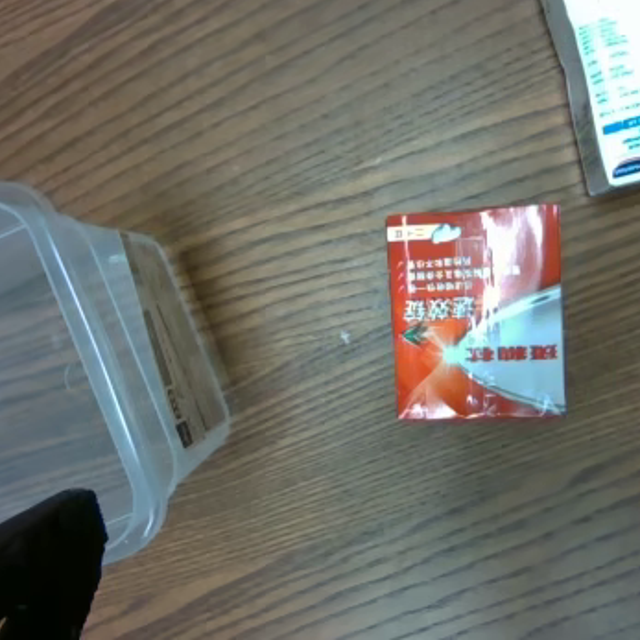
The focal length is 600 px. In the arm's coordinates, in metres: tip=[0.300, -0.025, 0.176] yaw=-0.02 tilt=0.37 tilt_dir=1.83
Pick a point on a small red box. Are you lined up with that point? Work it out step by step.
Small red box: pixel (471, 259)
Where the gripper would land: (420, 362)
Error right in the picture ≈ 0.020 m
Error up in the picture ≈ 0.043 m
Picture right, in the arm's axes = (cos(yaw), sin(yaw)) = (cos(-0.02), sin(-0.02)) = (1.000, -0.020)
Picture up, in the arm's axes = (-sin(yaw), cos(yaw)) = (0.020, 1.000)
Move = error right × picture right + error up × picture up = 0.020 × (1.000, -0.020) + 0.043 × (0.020, 1.000) = (0.021, 0.043) m
Target = tip + move = (0.300, -0.025) + (0.021, 0.043) = (0.321, 0.018) m
Distance to move = √(0.021² + 0.043²) = 0.048 m
Lined up (within 0.02 m)? 0.048 ≥ 0.02, so no
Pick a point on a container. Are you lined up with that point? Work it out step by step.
Container: pixel (8, 379)
Where the gripper would land: (420, 362)
Error right in the picture ≈ -0.216 m
Error up in the picture ≈ -0.019 m
Picture right, in the arm's axes = (cos(yaw), sin(yaw)) = (cos(-0.02), sin(-0.02)) = (1.000, -0.020)
Picture up, in the arm's axes = (-sin(yaw), cos(yaw)) = (0.020, 1.000)
Move = error right × picture right + error up × picture up = -0.216 × (1.000, -0.020) + (-0.019) × (0.020, 1.000) = (-0.216, -0.015) m
Target = tip + move = (0.300, -0.025) + (-0.216, -0.015) = (0.084, -0.040) m
Distance to move = √((-0.216)² + (-0.015)²) = 0.217 m
Lined up (within 0.02 m)? 0.217 ≥ 0.02, so no
